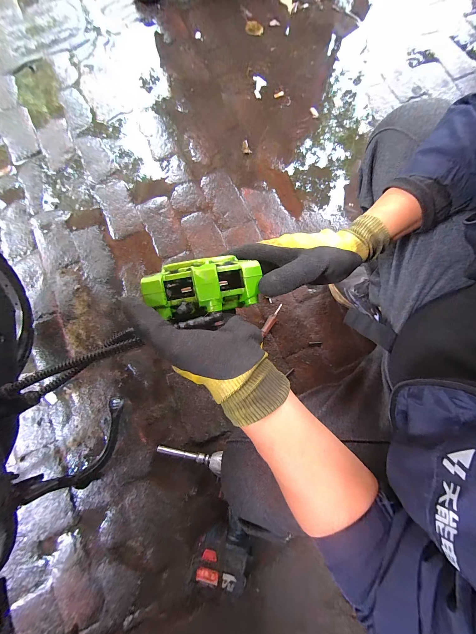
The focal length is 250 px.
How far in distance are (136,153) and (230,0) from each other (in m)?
0.726

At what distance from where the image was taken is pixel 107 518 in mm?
600

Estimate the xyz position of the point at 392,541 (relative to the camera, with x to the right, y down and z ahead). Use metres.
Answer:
(0.132, 0.190, 0.213)

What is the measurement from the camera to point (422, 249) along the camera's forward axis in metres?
0.363

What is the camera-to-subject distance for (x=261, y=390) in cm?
23.2

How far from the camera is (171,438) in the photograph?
0.636 meters

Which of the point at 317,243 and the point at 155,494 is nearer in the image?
the point at 317,243

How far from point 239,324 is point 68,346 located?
61.0 centimetres

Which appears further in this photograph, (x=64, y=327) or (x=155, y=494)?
(x=64, y=327)

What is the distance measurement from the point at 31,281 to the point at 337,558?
0.877 metres

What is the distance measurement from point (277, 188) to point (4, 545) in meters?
0.858

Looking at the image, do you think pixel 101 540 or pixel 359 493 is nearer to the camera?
pixel 359 493

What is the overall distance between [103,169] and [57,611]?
3.664 ft

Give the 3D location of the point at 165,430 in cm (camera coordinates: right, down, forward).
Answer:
(-18.3, 28.5, 64.2)

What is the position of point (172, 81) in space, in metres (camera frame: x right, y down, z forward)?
(-0.221, -0.799, 0.823)

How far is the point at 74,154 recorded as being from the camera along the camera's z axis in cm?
77.6

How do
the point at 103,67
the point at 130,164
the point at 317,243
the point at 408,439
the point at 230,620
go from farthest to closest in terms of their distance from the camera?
the point at 103,67
the point at 130,164
the point at 230,620
the point at 317,243
the point at 408,439

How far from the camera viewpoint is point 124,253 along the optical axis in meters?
0.716

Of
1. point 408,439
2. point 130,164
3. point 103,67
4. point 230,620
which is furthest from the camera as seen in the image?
point 103,67

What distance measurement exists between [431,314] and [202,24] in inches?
49.14

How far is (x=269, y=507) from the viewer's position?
0.264 m

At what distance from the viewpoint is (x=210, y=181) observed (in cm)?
75.0

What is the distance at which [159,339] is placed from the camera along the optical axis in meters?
0.221
